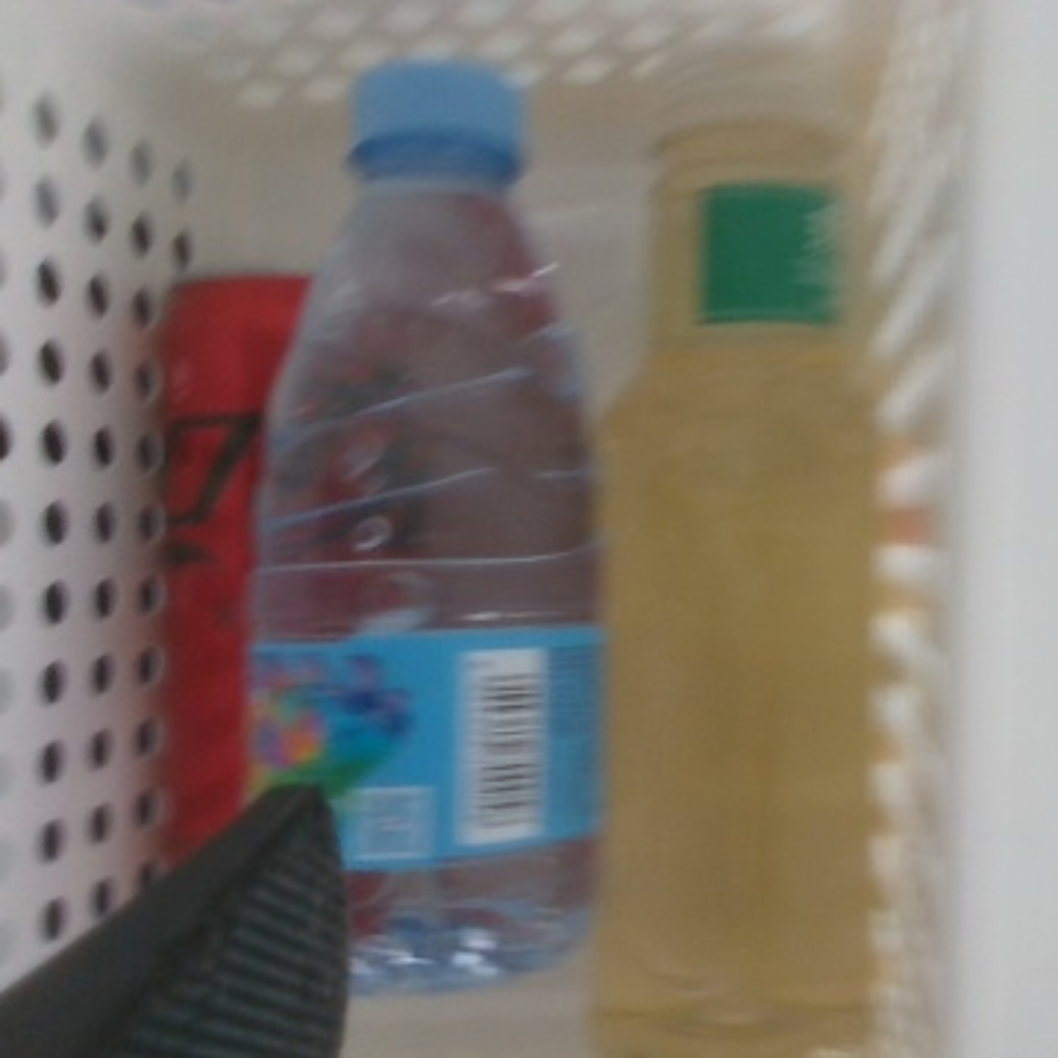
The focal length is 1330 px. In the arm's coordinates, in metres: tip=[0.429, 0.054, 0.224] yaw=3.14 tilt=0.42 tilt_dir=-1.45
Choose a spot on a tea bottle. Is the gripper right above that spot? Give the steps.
Tea bottle: pixel (733, 621)
Where the gripper would land: (787, 732)
Error right in the image ≈ -0.009 m
Error up in the image ≈ 0.020 m
Image right, in the arm's axes = (cos(yaw), sin(yaw)) = (cos(3.14), sin(3.14)) = (-1.000, 0.002)
Image up, in the arm's axes = (-sin(yaw), cos(yaw)) = (-0.002, -1.000)
Move = error right · image right + error up · image up = -0.009 · (-1.000, 0.002) + 0.020 · (-0.002, -1.000) = (0.009, -0.020) m
Goal = tip + move = (0.429, 0.054) + (0.009, -0.020) = (0.438, 0.034) m
Length of the move = √(0.009² + (-0.020)²) = 0.022 m
Lined up (within 0.02 m)? 0.022 ≥ 0.02, so no
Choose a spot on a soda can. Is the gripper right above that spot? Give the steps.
Soda can: pixel (221, 559)
Where the gripper would land: (787, 732)
Error right in the image ≈ -0.120 m
Error up in the image ≈ 0.037 m
Image right, in the arm's axes = (cos(yaw), sin(yaw)) = (cos(3.14), sin(3.14)) = (-1.000, 0.002)
Image up, in the arm's axes = (-sin(yaw), cos(yaw)) = (-0.002, -1.000)
Move = error right · image right + error up · image up = -0.120 · (-1.000, 0.002) + 0.037 · (-0.002, -1.000) = (0.120, -0.037) m
Goal = tip + move = (0.429, 0.054) + (0.120, -0.037) = (0.549, 0.017) m
Length of the move = √(0.120² + (-0.037)²) = 0.126 m
Lined up (within 0.02 m)? 0.126 ≥ 0.02, so no
